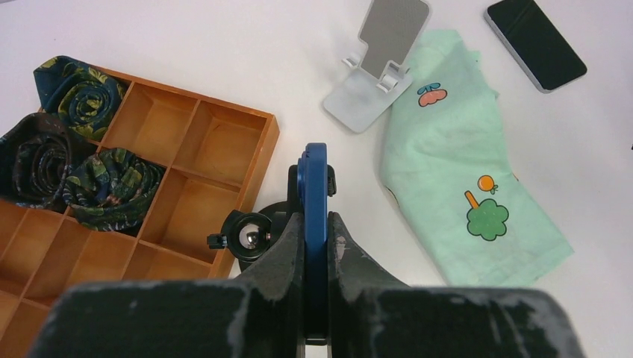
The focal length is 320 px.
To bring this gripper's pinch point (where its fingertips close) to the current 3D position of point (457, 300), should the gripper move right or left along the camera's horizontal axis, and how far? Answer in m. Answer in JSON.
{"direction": "right", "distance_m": 0.016}

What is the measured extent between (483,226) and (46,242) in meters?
0.504

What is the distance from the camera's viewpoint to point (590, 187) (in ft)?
1.249

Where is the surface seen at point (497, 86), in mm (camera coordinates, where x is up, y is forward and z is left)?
(123, 420, -231)

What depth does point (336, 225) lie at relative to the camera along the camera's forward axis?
0.403ft

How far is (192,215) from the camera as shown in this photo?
37.9 cm

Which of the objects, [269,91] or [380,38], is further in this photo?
[269,91]

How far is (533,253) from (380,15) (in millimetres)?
308

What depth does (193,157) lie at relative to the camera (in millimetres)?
393

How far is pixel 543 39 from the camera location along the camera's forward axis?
0.430m

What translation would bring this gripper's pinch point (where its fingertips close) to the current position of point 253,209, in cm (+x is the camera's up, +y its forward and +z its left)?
(-1.6, 23.2, 7.8)

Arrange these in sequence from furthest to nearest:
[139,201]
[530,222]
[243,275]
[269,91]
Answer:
[269,91], [530,222], [139,201], [243,275]

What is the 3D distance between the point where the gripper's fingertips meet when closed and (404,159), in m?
0.244

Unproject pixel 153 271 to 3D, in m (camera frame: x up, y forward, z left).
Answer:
(-0.103, 0.359, 0.188)

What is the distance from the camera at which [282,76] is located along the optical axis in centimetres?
43.1

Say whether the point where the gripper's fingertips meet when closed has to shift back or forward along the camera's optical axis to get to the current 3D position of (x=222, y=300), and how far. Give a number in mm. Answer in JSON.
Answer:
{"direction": "back", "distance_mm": 116}

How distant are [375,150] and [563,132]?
0.238 m

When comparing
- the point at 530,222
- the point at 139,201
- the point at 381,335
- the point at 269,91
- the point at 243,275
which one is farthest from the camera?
the point at 269,91

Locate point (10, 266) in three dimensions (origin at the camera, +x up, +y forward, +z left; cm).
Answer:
(-9.8, 36.2, 35.3)

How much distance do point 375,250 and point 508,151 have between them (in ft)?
0.681

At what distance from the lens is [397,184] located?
0.372 metres

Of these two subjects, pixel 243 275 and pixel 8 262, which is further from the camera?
pixel 8 262

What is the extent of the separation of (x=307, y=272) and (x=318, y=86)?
0.361 meters

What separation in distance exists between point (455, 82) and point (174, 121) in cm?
34.9

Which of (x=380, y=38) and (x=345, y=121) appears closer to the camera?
(x=380, y=38)

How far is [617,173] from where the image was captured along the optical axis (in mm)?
385

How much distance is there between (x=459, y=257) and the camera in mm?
353
